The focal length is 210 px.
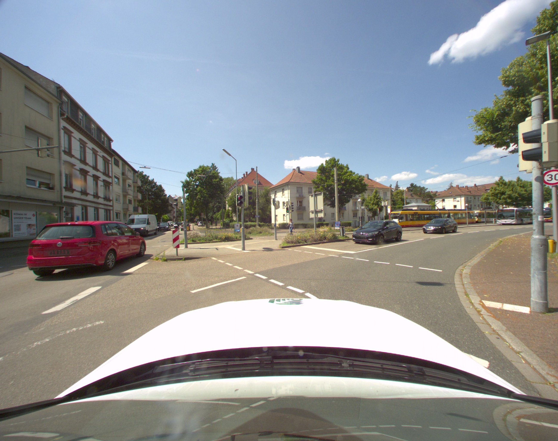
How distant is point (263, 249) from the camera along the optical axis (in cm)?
1085

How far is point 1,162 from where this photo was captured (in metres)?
13.6

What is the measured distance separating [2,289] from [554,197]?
25037 mm

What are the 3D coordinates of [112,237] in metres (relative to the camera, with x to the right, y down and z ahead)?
(-5.59, 0.59, 6.83)

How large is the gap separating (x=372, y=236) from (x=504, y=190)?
87.3 meters

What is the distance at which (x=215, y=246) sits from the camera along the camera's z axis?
40.1 feet

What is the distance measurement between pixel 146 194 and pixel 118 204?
19.6 m

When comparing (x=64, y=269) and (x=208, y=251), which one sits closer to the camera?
(x=64, y=269)

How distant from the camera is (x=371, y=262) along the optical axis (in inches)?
288

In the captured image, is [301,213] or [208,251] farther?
[301,213]

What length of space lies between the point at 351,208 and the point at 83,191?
163 ft

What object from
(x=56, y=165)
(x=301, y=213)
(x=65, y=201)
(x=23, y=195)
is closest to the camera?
(x=23, y=195)

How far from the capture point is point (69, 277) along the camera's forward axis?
5744mm

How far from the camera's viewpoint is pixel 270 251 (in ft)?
33.3

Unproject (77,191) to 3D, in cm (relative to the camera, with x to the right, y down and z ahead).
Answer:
(-2089, -284, 2124)

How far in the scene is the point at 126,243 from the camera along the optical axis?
300 inches

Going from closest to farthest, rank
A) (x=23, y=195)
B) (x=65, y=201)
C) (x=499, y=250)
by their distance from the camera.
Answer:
1. (x=499, y=250)
2. (x=23, y=195)
3. (x=65, y=201)

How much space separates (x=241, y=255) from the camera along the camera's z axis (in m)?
9.24

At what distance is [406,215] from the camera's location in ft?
119

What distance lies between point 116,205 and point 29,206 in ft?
60.9

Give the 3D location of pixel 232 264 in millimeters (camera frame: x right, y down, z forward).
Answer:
(-1741, 1538, 7150)

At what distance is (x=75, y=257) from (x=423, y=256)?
37.3 feet

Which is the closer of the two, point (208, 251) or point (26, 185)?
point (208, 251)
